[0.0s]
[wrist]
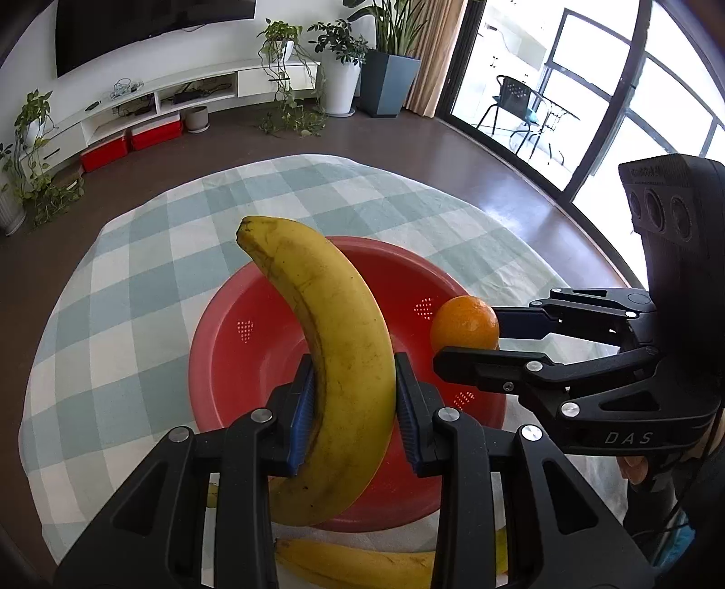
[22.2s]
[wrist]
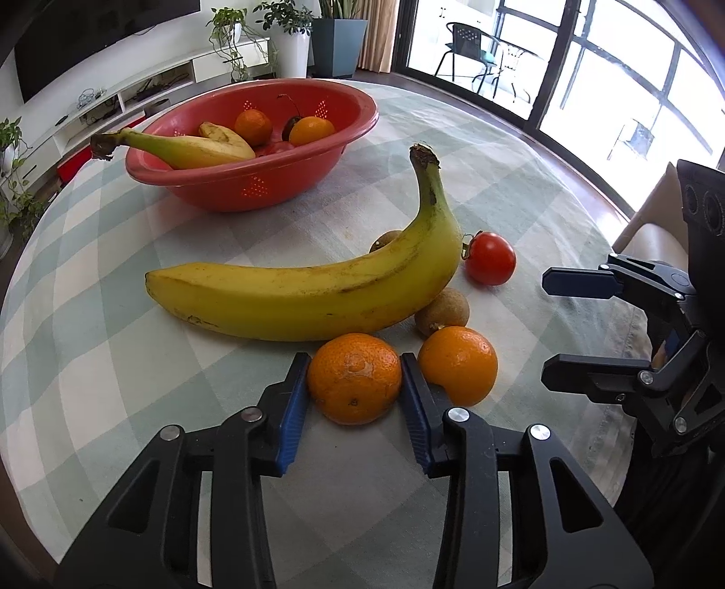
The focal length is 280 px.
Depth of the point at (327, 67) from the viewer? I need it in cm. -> 167.8 centimeters.
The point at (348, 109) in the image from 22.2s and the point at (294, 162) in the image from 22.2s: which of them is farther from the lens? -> The point at (348, 109) in the image from 22.2s.
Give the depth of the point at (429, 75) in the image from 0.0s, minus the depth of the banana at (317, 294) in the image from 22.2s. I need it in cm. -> 168.3 centimeters.
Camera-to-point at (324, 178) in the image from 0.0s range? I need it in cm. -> 38.9 centimeters.
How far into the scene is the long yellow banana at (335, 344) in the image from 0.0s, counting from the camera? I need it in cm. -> 9.8 centimeters.
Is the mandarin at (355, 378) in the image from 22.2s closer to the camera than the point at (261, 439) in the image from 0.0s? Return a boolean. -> False
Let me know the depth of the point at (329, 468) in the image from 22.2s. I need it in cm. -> 10.5 centimeters.
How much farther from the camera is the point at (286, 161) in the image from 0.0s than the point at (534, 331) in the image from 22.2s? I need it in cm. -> 25.8 centimeters.
